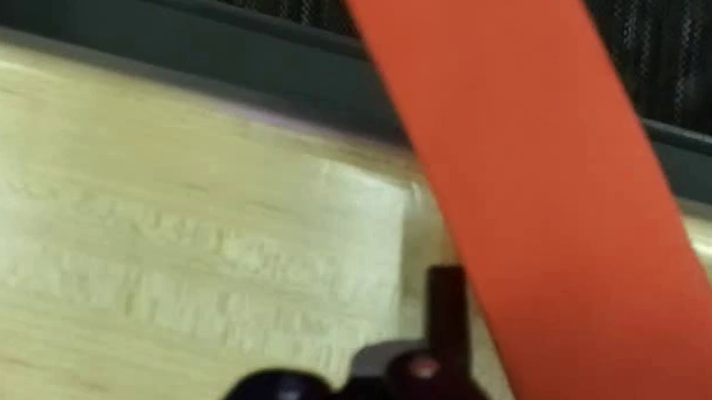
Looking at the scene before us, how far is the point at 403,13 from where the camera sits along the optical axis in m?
0.157

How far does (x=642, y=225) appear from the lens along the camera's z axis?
0.150 meters

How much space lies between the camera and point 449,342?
13.0 cm

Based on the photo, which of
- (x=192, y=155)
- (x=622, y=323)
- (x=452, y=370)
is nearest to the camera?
(x=452, y=370)

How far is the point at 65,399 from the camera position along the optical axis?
0.205 m

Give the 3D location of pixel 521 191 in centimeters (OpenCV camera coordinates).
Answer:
(3.0, -0.2, 15.3)

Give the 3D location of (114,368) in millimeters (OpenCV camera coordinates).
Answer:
(-55, 39, 201)

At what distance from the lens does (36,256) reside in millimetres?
201

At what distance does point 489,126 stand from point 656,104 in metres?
1.023

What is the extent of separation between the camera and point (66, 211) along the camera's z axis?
197 millimetres

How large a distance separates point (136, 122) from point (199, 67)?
0.992 meters

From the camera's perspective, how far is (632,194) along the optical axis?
151 mm

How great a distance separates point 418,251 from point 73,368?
0.282 feet

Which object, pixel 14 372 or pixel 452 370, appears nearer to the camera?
pixel 452 370

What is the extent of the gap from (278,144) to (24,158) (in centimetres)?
5.8

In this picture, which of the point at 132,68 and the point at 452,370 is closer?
the point at 452,370

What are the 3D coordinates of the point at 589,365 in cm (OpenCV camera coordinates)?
(4.2, 3.0, 14.8)

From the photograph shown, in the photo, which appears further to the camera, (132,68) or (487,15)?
(132,68)

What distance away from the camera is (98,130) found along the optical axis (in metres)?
0.193

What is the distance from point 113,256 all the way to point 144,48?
1.022m

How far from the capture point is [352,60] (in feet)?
3.638

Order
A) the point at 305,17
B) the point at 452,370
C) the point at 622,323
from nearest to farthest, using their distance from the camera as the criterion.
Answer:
the point at 452,370 → the point at 622,323 → the point at 305,17

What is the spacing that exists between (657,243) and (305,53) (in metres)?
0.999
